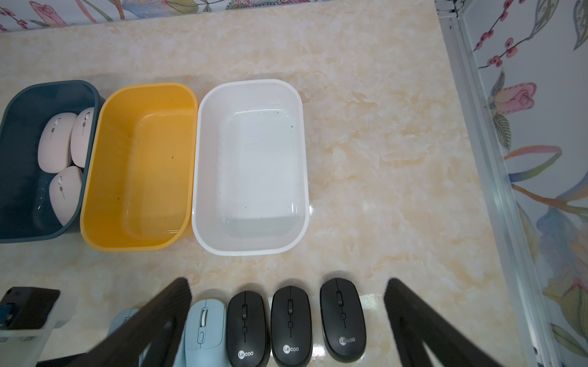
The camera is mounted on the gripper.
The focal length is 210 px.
Prompt: Which direction along each gripper axis, and how far, to get the fingertips on the black mice seen at x=291, y=305? (Unit: cm) A rough figure will do.
Response: 0 cm right, 19 cm down, 12 cm forward.

Prompt: Need the left-right offset of the yellow box seen at x=137, y=195 wrt the fingertips. (Unit: cm) A rough figure will do.
Response: 27 cm left.

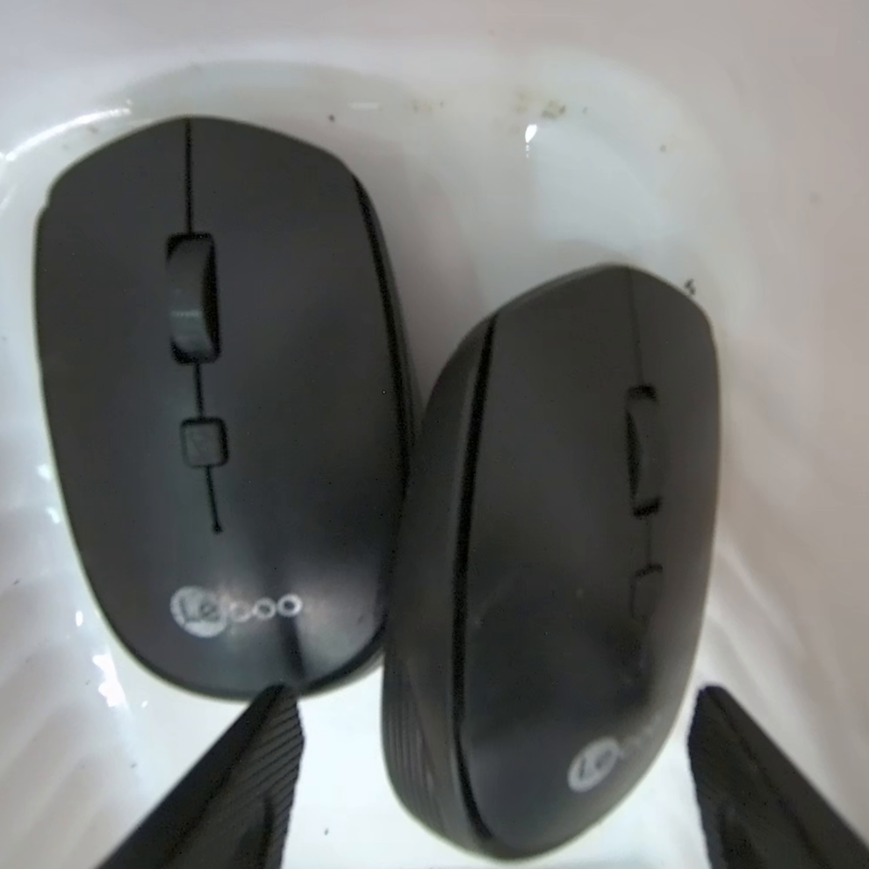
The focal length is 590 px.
Prompt: Which direction along each gripper axis, and how far, to get the fingertips on the black mice seen at x=219, y=335? (Unit: cm) A rough figure will do.
Response: 4 cm left, 6 cm up, 2 cm forward.

